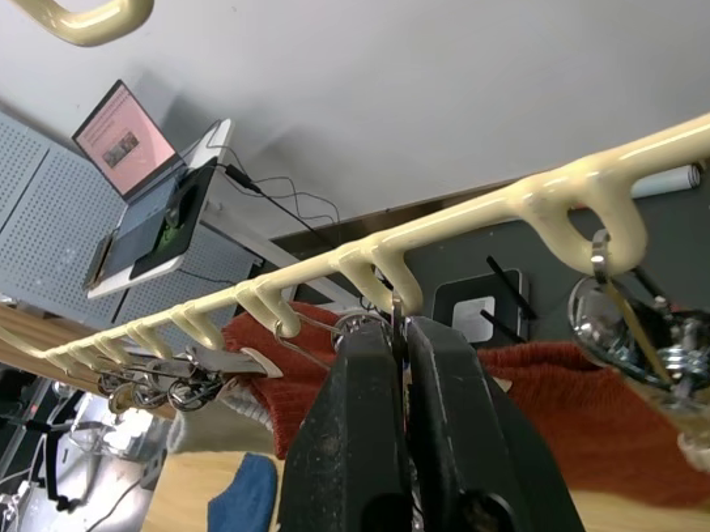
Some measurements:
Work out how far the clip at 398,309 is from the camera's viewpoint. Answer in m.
0.104 meters
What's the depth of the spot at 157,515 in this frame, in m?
0.611 meters
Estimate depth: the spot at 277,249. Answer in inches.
50.6 inches
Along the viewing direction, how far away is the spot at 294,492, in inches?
2.5 inches
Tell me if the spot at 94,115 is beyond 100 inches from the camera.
Nope
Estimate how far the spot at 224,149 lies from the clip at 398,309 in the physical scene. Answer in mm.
1120 millimeters
